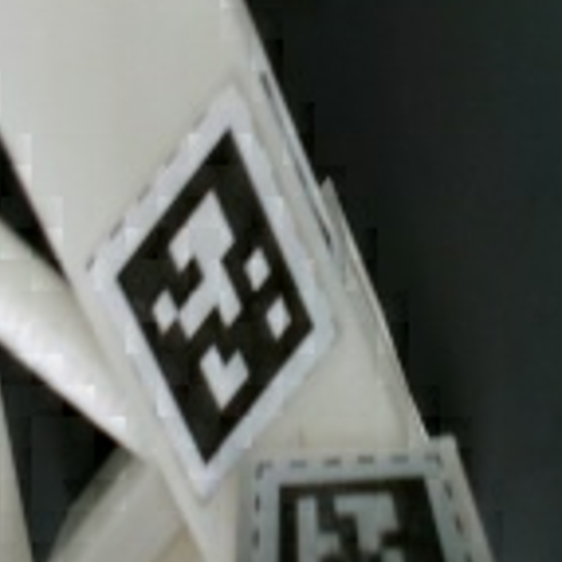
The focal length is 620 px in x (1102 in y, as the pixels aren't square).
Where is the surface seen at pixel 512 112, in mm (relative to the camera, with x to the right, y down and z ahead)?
(69, -29, 183)

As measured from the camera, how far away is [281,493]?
0.075 meters

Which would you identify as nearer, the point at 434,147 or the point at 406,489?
the point at 406,489

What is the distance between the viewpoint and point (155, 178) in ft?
0.280

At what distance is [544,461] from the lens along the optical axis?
0.198 meters

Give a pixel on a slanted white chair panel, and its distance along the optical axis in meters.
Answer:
[222, 296], 0.087 meters

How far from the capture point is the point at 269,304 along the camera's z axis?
8.7 cm

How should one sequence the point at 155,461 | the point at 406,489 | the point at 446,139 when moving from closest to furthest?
the point at 406,489 → the point at 155,461 → the point at 446,139

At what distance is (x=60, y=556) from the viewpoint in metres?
0.106

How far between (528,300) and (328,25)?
79mm

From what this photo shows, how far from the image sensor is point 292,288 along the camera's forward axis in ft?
0.285

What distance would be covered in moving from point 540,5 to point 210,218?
0.437 feet

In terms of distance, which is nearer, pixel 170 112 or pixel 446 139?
pixel 170 112

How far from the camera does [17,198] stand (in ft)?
0.612

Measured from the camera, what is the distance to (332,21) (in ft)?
0.590

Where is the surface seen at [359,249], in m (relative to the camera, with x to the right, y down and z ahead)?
(0.024, -0.005, 0.188)

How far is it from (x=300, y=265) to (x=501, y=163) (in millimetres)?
119

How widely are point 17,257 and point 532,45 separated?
0.145 m
